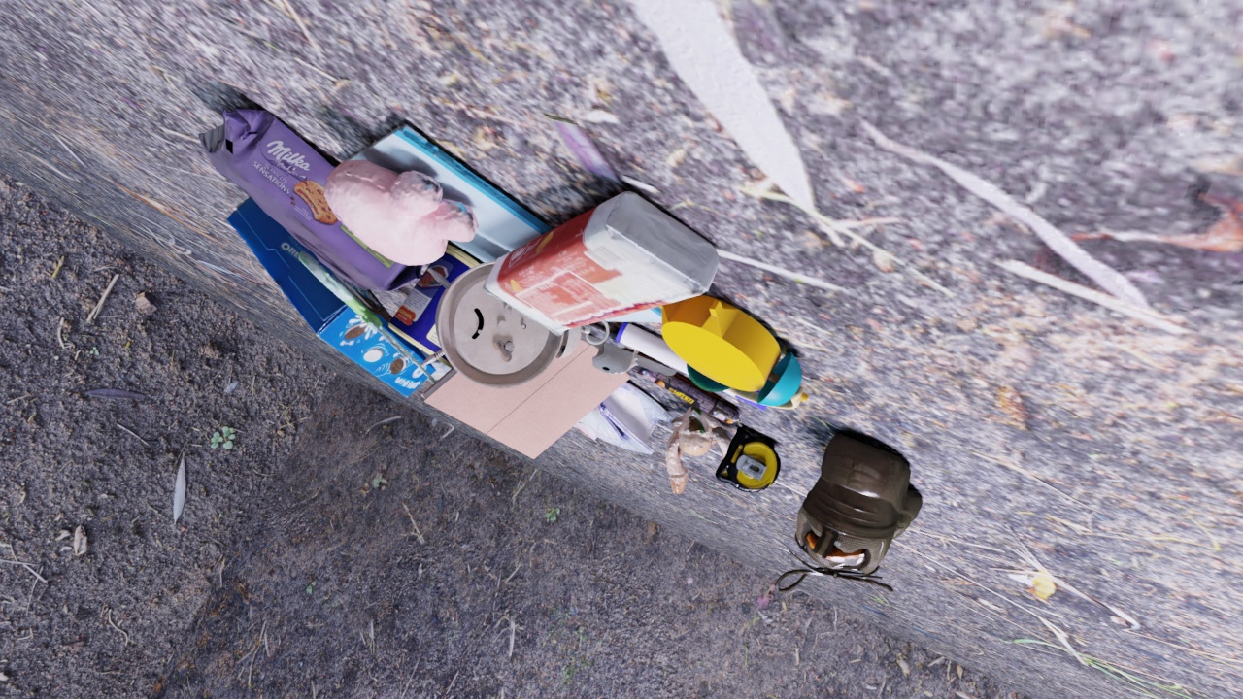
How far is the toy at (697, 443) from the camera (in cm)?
97.5
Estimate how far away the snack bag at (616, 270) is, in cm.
61.2
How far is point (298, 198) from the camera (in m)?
0.742
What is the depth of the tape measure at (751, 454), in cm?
94.3
